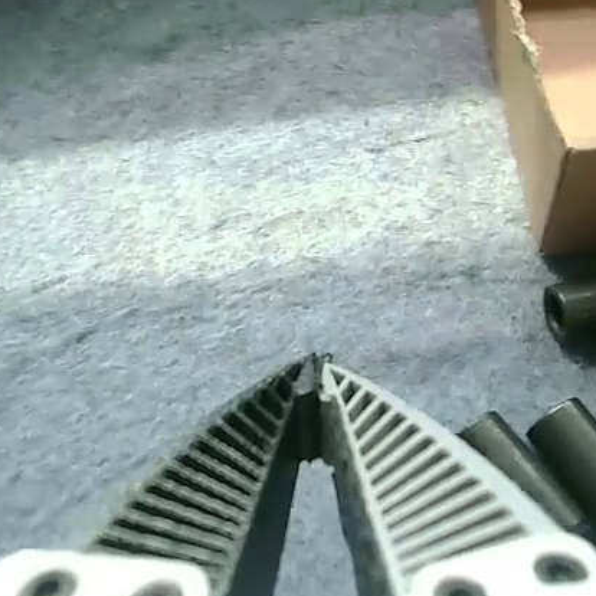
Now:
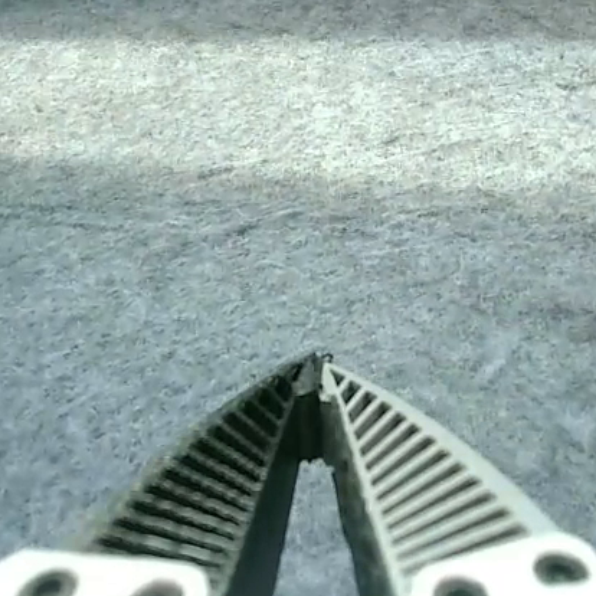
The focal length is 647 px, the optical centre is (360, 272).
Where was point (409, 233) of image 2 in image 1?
[245, 311]
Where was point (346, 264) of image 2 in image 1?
[187, 352]
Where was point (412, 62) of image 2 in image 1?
[230, 148]
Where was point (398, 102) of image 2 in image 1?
[221, 188]
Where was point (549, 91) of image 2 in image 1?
[359, 156]
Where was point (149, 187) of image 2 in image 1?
out of view
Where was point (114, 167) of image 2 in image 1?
out of view
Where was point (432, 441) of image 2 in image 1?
on the gripper
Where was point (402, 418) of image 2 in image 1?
on the gripper
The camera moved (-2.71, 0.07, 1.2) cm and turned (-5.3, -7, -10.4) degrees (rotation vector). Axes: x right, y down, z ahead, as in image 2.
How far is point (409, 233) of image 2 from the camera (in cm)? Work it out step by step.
In image 1: (245, 311)
Lens distortion: small
Without the rotation = (245, 311) rotated by (5.3, 7, 10.4) degrees = (325, 237)
Disparity in x = 325 − 409 = -84 px
Pixels from centre = 325 − 360 = -35 px
Depth = (focal length × move right − pixels from centre × move ahead) ÷ disparity = (647 × (-2.71) − (-35) × 1.2) ÷ (-84) = (-1753.37 − (-42)) ÷ (-84) = -1711.37 ÷ (-84) = 20.4 cm
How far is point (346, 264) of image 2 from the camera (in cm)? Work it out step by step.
In image 1: (187, 352)
Lens distortion: small
Without the rotation = (187, 352) rotated by (5.3, 7, 10.4) degrees = (264, 266)
Disparity in x = 264 − 346 = -82 px
Pixels from centre = 264 − 360 = -96 px
Depth = (focal length × move right − pixels from centre × move ahead) ÷ disparity = (647 × (-2.71) − (-96) × 1.2) ÷ (-82) = (-1753.37 − (-115.2)) ÷ (-82) = -1638.17 ÷ (-82) = 20.0 cm
